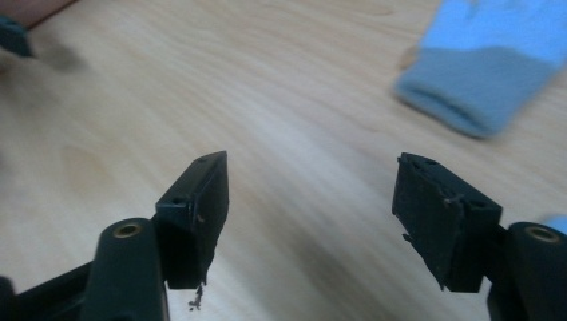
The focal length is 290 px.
Input: From where the camera sits, does the spot at x=348, y=258 lie nearer than the spot at x=213, y=134? Format: JSON
Output: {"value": true}
Input: From where the camera sits, does the spot at x=24, y=35 lie nearer than the spot at x=293, y=237? Format: JSON
Output: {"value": false}
Input: From where the camera sits, does the spot at x=353, y=78 lie nearer than the spot at x=167, y=265? Format: JSON
Output: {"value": false}
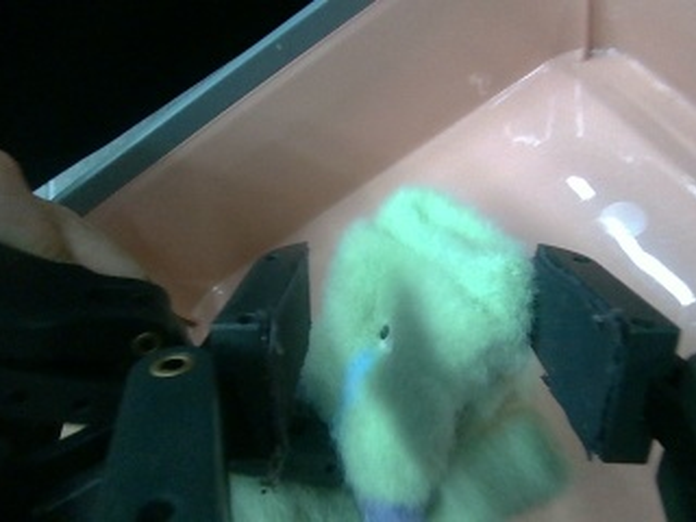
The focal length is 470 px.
Input: From where the camera sits, does the spot at x=520, y=492 lie nearer than the spot at x=279, y=222? Format: JSON
Output: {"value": true}
Input: From where the camera sits, does the spot at x=338, y=381 lie nearer than the spot at x=220, y=344? Format: JSON
Output: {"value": false}
Input: From where the camera sits, does the spot at x=455, y=462 lie nearer than the spot at x=640, y=162? Format: JSON
Output: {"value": true}
